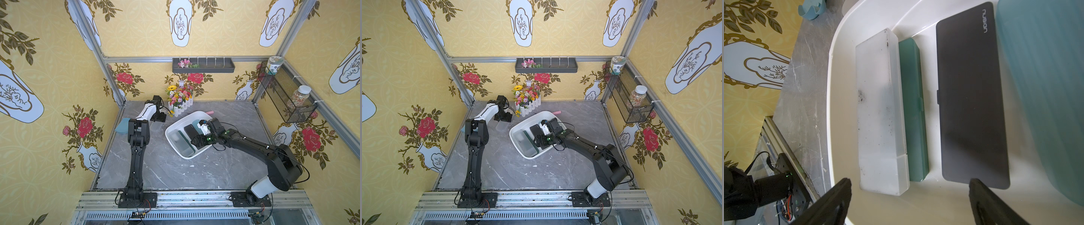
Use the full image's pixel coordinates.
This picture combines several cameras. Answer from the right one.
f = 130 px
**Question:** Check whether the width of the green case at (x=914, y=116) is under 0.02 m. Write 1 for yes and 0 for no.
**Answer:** 0

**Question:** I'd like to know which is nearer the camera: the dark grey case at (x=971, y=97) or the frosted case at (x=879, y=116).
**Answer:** dark grey case

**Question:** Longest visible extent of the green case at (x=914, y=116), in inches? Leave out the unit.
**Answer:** 7.8

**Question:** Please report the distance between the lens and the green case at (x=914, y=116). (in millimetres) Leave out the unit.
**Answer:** 183

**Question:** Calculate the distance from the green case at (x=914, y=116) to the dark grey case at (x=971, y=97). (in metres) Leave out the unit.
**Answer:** 0.077

